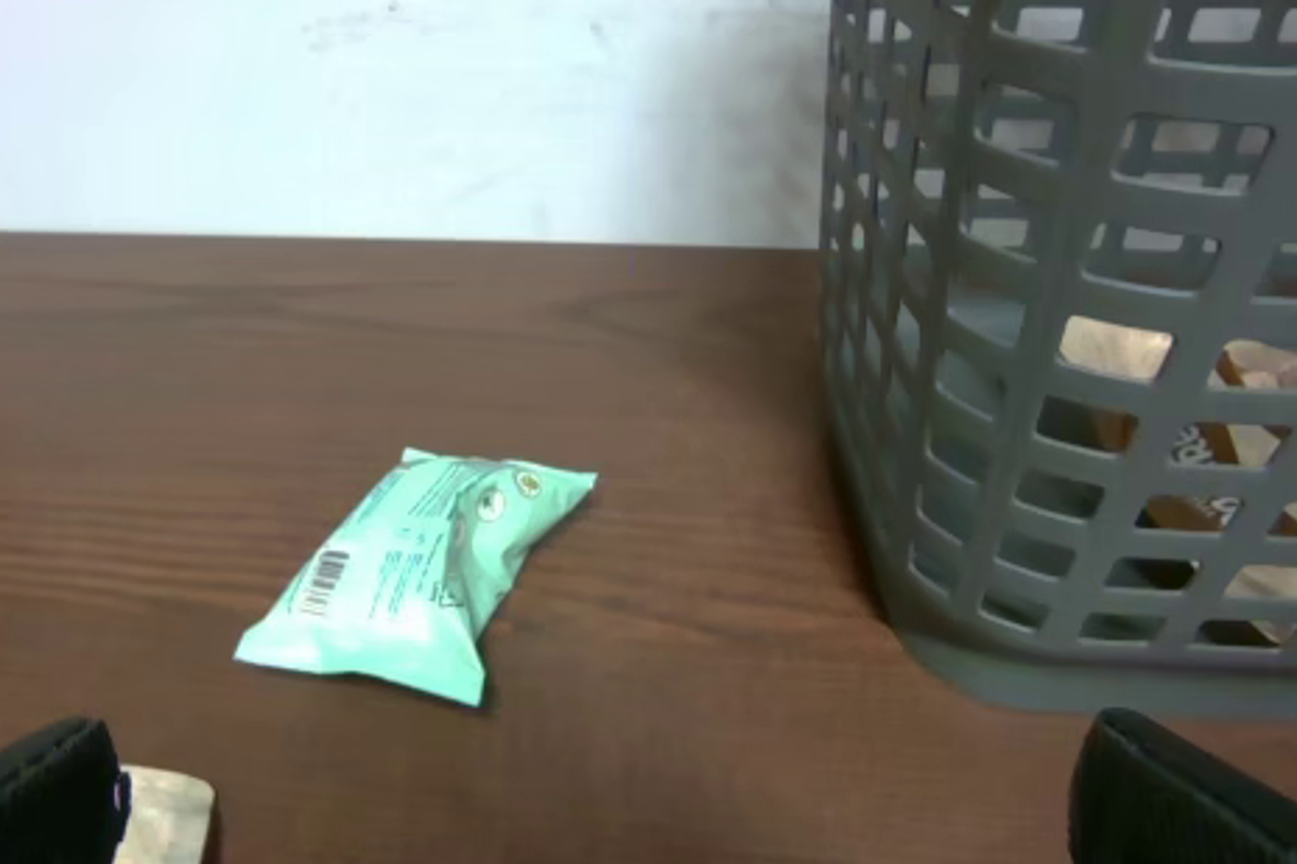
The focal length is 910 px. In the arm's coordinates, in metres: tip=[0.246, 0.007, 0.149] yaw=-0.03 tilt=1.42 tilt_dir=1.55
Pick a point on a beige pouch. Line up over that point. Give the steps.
Beige pouch: at (157, 829)
Where the gripper would land: below the picture
Offset right in the picture ≈ -0.110 m
Offset up in the picture ≈ 0.088 m
Picture right, in the arm's axes = (cos(yaw), sin(yaw)) = (cos(-0.03), sin(-0.03)) = (1.000, -0.030)
Picture up, in the arm's axes = (-sin(yaw), cos(yaw)) = (0.030, 1.000)
Move = offset right × picture right + offset up × picture up = -0.110 × (1.000, -0.030) + 0.088 × (0.030, 1.000) = (-0.107, 0.091) m
Goal = tip + move = (0.246, 0.007) + (-0.107, 0.091) = (0.139, 0.098) m
Distance to move = √((-0.107)² + 0.091²) = 0.140 m
Already lined up (within 0.02 m)? 0.140 ≥ 0.02, so no
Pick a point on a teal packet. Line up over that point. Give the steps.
Teal packet: at (420, 577)
Where the gripper would land: below the picture
Offset right in the picture ≈ -0.042 m
Offset up in the picture ≈ 0.160 m
Picture right, in the arm's axes = (cos(yaw), sin(yaw)) = (cos(-0.03), sin(-0.03)) = (1.000, -0.030)
Picture up, in the arm's axes = (-sin(yaw), cos(yaw)) = (0.030, 1.000)
Move = offset right × picture right + offset up × picture up = -0.042 × (1.000, -0.030) + 0.160 × (0.030, 1.000) = (-0.037, 0.161) m
Goal = tip + move = (0.246, 0.007) + (-0.037, 0.161) = (0.209, 0.168) m
Distance to move = √((-0.037)² + 0.161²) = 0.165 m
Already lined up (within 0.02 m)? 0.165 ≥ 0.02, so no
